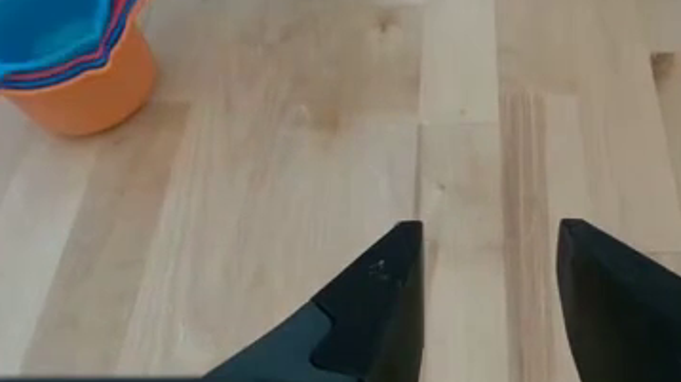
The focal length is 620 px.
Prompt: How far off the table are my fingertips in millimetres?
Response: The drop is 192mm.

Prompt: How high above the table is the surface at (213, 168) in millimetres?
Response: Its height is 0mm.

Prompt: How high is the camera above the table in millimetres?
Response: The camera is at 295mm.

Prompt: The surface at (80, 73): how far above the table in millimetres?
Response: Its height is 51mm.

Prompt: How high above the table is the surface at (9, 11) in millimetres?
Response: Its height is 61mm.

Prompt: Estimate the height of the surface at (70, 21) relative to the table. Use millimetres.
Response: It's 43mm up.

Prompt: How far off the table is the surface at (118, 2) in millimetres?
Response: Its height is 62mm.

